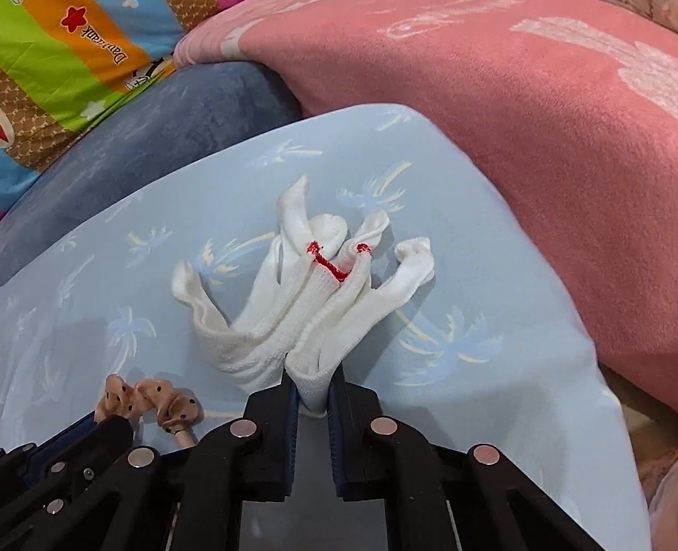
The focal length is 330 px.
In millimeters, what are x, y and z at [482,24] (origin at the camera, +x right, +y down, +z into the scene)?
(138, -232, 218)

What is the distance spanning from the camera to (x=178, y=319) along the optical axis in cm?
16.1

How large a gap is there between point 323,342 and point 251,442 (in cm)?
5.1

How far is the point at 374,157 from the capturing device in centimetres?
20.3

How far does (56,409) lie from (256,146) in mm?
249

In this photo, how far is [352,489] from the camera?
0.066 m

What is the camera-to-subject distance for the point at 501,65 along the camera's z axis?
18.4cm

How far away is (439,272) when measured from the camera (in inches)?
5.64

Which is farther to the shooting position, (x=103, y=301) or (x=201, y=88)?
(x=201, y=88)

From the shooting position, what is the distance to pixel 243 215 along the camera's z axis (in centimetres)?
19.7

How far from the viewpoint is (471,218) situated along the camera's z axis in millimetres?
158

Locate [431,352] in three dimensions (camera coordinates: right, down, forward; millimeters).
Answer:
(37, 30, 123)

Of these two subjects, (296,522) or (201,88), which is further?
(201,88)

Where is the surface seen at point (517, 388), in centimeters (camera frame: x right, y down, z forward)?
(6.8, 4.1, 10.6)

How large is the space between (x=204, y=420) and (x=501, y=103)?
0.898ft

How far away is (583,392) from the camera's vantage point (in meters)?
0.097

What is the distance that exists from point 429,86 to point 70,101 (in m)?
0.787

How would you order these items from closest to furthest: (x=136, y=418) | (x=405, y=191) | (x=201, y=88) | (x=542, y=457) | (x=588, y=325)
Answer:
(x=542, y=457), (x=136, y=418), (x=405, y=191), (x=588, y=325), (x=201, y=88)

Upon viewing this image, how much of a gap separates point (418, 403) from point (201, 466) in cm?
8.0

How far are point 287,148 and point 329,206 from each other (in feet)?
0.270

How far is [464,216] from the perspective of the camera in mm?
159

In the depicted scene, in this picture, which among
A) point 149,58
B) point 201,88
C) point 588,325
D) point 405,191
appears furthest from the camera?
point 149,58

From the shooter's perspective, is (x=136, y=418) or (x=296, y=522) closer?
(x=296, y=522)
